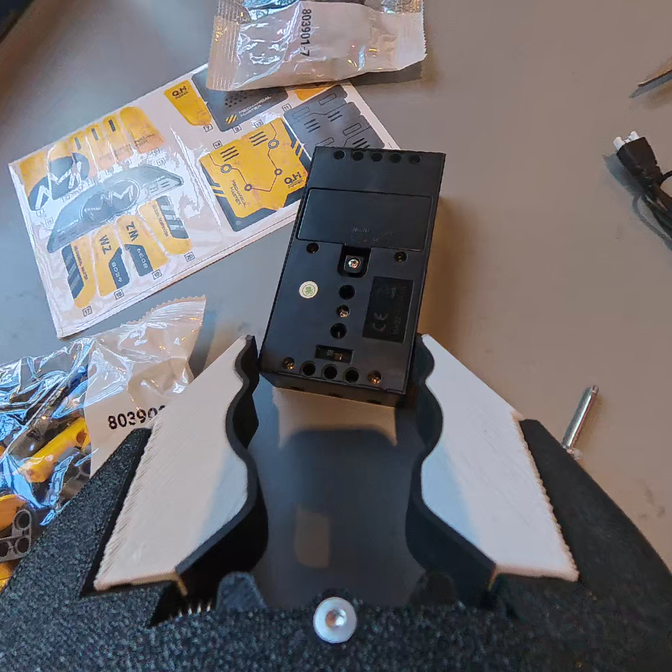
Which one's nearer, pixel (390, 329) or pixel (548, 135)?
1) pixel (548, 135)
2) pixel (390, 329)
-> 2
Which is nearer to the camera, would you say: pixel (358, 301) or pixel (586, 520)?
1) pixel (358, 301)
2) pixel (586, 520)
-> 2
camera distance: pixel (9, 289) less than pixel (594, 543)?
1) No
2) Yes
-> 1
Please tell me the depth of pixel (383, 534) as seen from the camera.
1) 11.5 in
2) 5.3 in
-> 2
